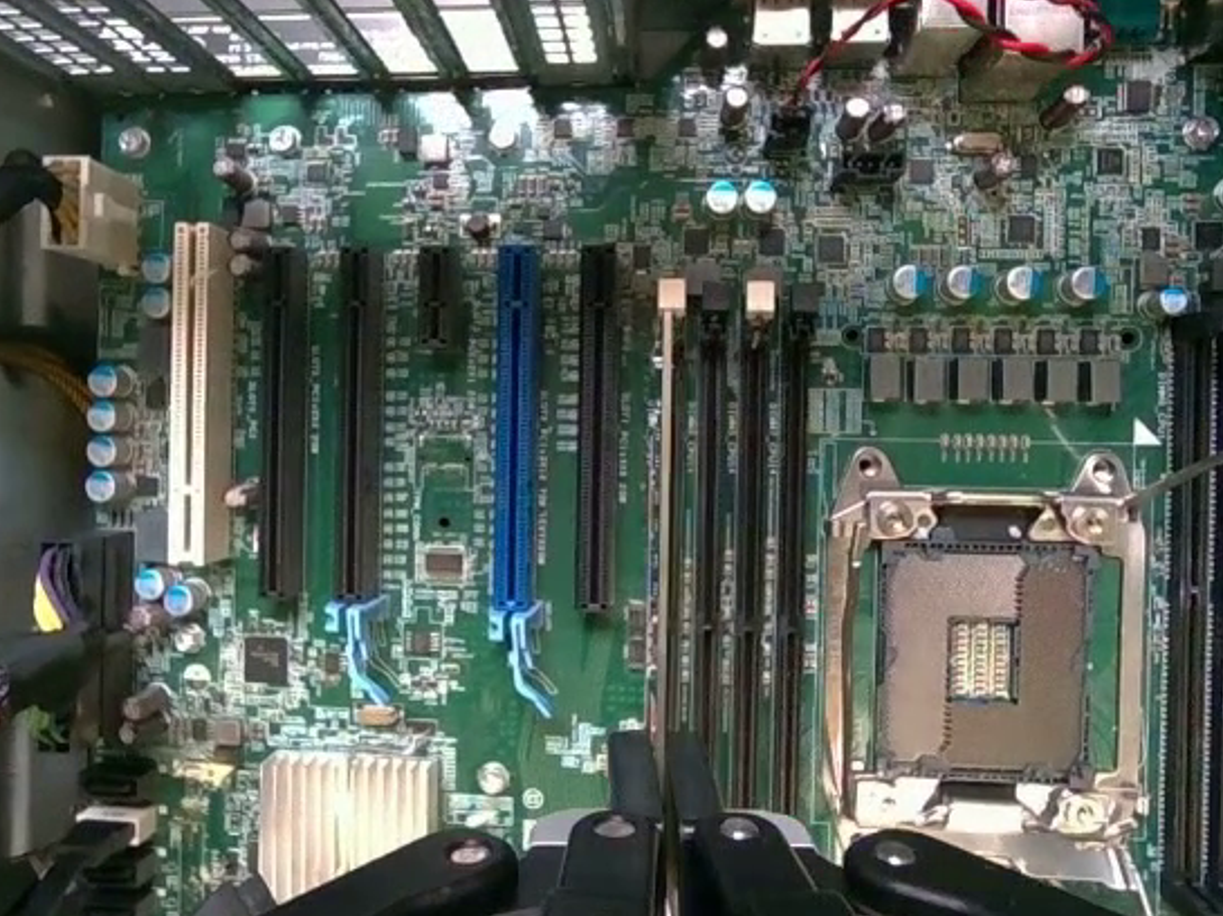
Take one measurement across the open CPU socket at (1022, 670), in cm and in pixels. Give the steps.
True span ≈ 7.7 cm
Endpoints: (825, 667), (1144, 672)
Span in the image = sqrt((1144 - 825)^2 + (672 - 667)^2) = 319 px
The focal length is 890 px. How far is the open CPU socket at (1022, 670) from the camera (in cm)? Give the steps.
Depth = focal length * true span / span in the image = 890 * 7.7 / 319 = 21.5 cm
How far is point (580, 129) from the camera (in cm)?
22.7
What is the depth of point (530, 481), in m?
0.223
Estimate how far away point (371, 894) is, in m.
0.090
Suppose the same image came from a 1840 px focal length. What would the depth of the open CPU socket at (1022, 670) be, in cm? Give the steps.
Depth = focal length * true span / span in the image = 1840 * 7.7 / 319 = 44.4 cm
